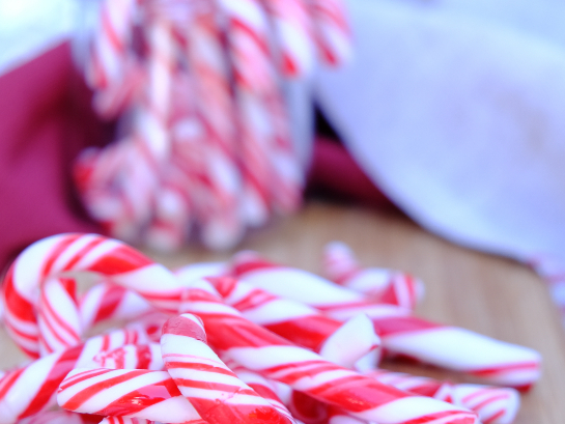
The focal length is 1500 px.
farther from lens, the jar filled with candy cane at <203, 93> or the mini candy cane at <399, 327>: The jar filled with candy cane.
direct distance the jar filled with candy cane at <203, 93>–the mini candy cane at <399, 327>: 7.6 centimetres.
